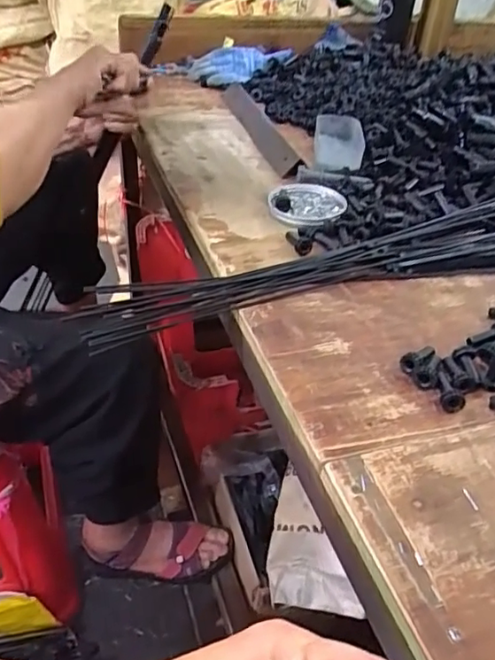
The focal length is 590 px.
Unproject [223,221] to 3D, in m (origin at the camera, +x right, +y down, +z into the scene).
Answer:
(-0.027, -0.122, 0.668)

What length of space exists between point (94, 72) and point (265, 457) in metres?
0.691

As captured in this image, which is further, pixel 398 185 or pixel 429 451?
pixel 398 185

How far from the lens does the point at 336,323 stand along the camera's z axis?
0.535 metres

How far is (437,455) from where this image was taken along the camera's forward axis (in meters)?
0.423

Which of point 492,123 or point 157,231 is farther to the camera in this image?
point 157,231

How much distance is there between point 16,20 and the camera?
197.5 centimetres

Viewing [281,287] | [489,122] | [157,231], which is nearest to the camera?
[281,287]

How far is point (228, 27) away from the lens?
3.575 feet

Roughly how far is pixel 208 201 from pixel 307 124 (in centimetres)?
27.3

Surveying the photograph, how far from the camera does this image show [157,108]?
36.34 inches

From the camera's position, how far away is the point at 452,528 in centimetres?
37.5

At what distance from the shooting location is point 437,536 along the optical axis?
14.55 inches

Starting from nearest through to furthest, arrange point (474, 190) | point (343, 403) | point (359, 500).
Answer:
point (359, 500)
point (343, 403)
point (474, 190)

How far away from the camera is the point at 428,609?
331 mm

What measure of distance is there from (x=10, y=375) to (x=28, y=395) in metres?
0.032

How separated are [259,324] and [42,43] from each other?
6.224 feet

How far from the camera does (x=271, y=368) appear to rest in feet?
1.577

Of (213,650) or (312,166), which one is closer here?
(213,650)

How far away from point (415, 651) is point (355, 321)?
29.2cm

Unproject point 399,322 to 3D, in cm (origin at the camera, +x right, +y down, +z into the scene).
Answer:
(14.0, -0.6, 54.4)

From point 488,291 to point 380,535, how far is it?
0.317 meters

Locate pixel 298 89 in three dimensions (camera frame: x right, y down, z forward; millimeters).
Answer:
(82, -385, 972)
